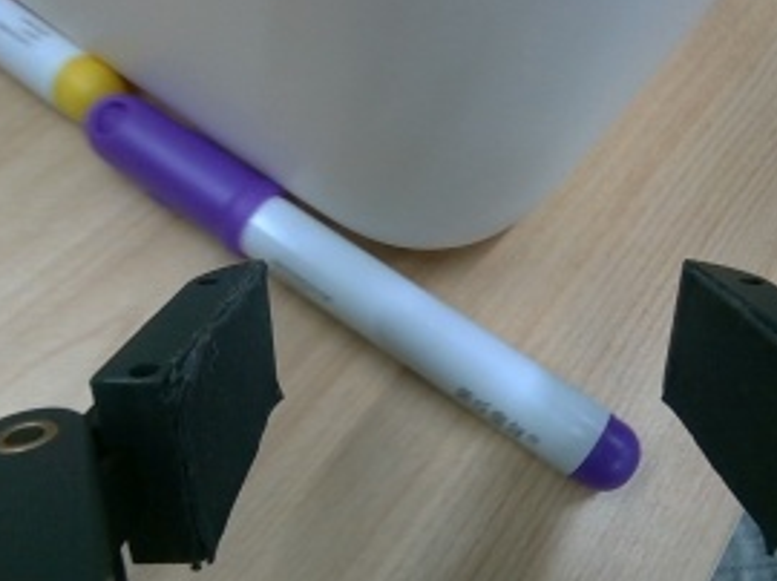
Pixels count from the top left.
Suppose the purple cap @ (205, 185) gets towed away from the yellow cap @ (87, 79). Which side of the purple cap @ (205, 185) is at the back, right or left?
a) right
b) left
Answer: b)
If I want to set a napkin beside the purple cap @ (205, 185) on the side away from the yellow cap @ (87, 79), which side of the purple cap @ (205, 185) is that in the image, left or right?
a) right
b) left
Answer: a)
